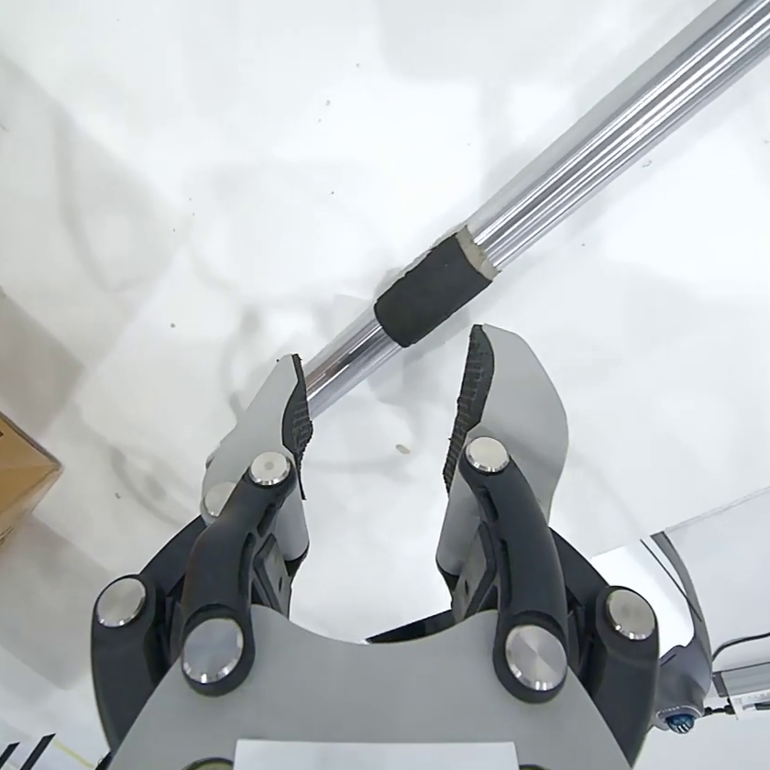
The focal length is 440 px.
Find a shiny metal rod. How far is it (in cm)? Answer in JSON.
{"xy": [607, 130], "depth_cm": 10.8}
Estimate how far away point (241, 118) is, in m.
0.13
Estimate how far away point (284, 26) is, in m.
0.12
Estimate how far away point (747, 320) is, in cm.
12.6
